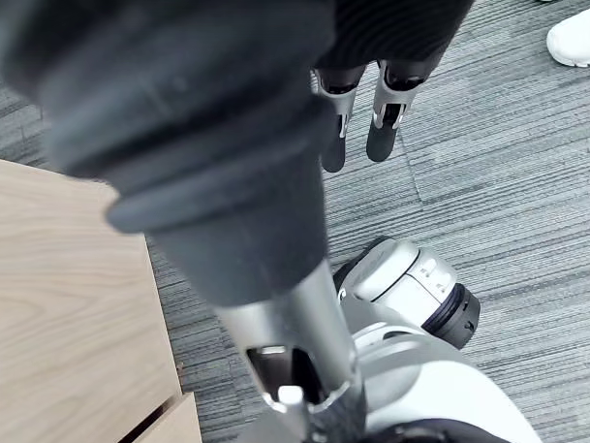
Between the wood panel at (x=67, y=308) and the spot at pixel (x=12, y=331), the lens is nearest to the spot at pixel (x=12, y=331).
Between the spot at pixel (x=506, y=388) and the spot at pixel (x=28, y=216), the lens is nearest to the spot at pixel (x=28, y=216).
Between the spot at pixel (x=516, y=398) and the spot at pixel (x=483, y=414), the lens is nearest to the spot at pixel (x=483, y=414).
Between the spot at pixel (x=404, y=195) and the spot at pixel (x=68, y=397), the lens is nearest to the spot at pixel (x=68, y=397).
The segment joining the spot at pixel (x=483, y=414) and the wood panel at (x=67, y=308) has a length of 0.524m.
